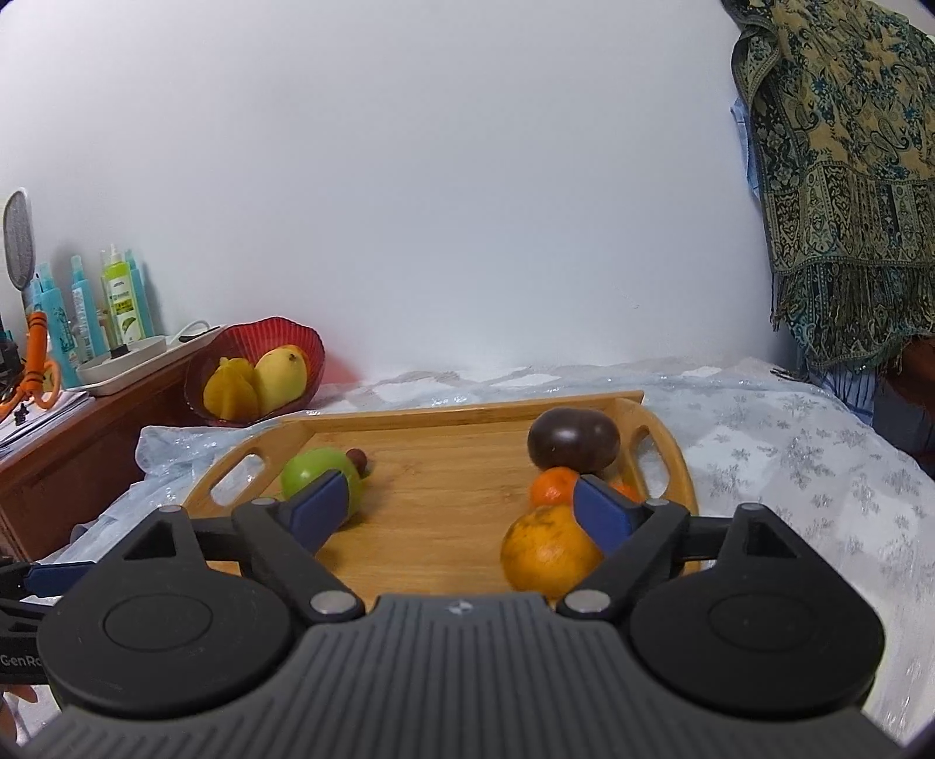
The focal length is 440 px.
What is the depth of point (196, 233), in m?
0.675
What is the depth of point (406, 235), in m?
0.635
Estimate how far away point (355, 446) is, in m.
0.413
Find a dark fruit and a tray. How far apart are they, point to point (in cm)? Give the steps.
Dark fruit: at (576, 438), depth ≈ 27.6 cm
Tray: at (446, 488), depth ≈ 32.2 cm
Difference in the image plane ≈ 9.8 cm
Depth difference = 32.2 - 27.6 = 4.6 cm
Distance = sqrt(difference in the image plane^2 + depth difference^2) = sqrt(9.8^2 + 4.6^2) = 10.8 cm
